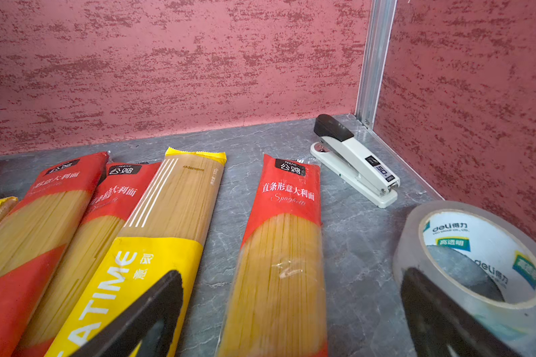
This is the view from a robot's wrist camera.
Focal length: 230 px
If the yellow spaghetti pack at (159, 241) were nudged toward the picture's centre line, which way would it travel, right or left? Format: JSON
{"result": "right"}

If my eyes are on the white stapler and I'm where the camera is, should I glance left or right to spot the yellow spaghetti pack? Format: JSON
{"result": "left"}

With y measured downward from the top of the image, whose center has the higher y number, the yellow spaghetti pack or the white stapler? Format: JSON
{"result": "the yellow spaghetti pack"}

To make the centring error on the white stapler worse, should the camera be rotated left or right? Format: JSON
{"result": "left"}

Moving your eyes upward from the bottom of the picture, which do you hit first: the white stapler or the yellow spaghetti pack? Format: JSON
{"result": "the yellow spaghetti pack"}

